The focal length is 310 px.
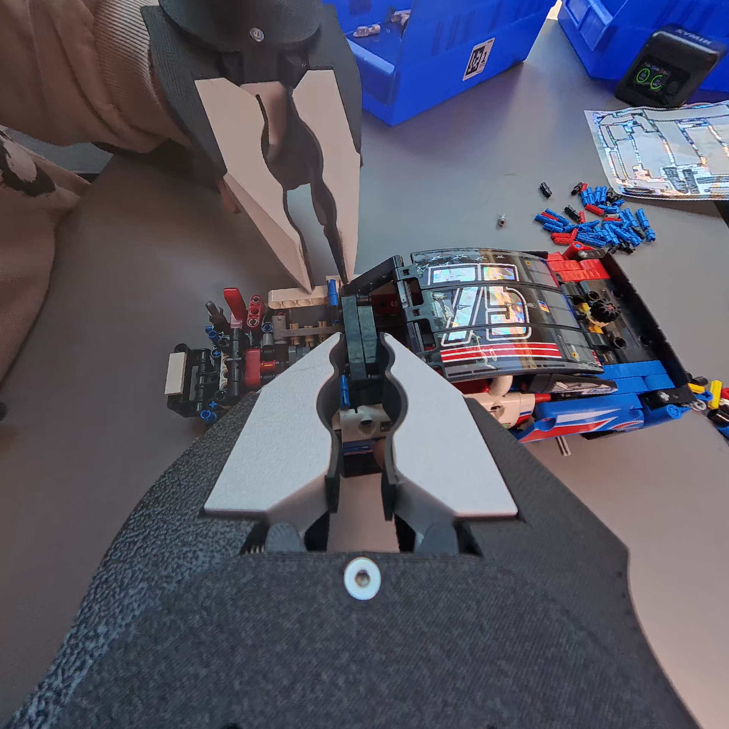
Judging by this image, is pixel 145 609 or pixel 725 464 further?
pixel 725 464

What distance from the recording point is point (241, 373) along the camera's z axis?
0.171 metres

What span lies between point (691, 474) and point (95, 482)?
345 mm

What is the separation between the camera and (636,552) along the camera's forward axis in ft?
0.548

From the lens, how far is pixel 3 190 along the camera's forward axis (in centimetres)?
19.8

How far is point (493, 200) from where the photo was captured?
287mm

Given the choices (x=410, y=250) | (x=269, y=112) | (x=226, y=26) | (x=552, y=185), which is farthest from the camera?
(x=552, y=185)

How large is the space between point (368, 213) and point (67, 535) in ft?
0.949

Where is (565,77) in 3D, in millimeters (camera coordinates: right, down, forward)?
(265, -378, 403)

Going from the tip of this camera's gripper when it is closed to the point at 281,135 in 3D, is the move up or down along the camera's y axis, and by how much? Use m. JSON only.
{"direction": "up", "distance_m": 0.115}

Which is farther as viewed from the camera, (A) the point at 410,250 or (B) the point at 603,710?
(A) the point at 410,250

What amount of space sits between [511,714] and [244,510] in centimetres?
5.2

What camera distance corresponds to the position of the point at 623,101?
0.386 meters

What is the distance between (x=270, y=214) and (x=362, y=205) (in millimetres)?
151

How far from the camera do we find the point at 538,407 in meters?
0.148

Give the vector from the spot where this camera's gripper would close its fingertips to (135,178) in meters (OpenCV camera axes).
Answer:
(-0.199, -0.147, 0.113)

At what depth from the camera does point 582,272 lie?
0.189 m

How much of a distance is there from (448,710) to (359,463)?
4.82 inches

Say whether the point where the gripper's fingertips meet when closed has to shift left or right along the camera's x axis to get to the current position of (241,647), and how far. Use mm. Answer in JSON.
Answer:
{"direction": "left", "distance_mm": 17}

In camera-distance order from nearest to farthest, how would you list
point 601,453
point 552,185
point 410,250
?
point 601,453, point 410,250, point 552,185

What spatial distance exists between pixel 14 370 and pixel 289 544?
24.0 centimetres

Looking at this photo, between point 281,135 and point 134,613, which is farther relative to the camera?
point 281,135

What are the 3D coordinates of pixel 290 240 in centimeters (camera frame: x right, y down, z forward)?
(-3.6, -6.0, 14.9)

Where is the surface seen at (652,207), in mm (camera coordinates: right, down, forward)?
(281, -153, 298)

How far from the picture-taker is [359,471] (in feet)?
0.530

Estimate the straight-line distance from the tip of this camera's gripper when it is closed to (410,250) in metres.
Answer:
0.134

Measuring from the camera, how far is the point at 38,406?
17.8cm
